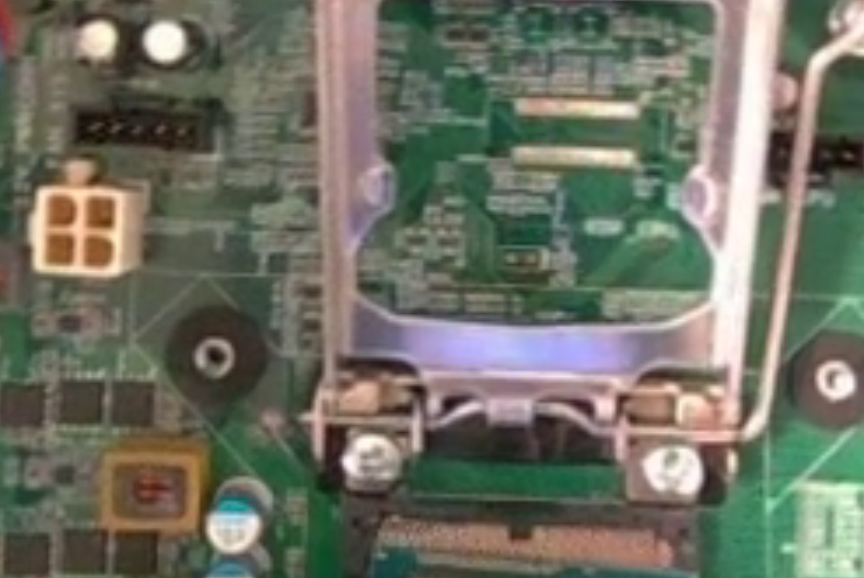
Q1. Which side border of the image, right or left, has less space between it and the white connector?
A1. left

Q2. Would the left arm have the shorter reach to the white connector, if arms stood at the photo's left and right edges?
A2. yes

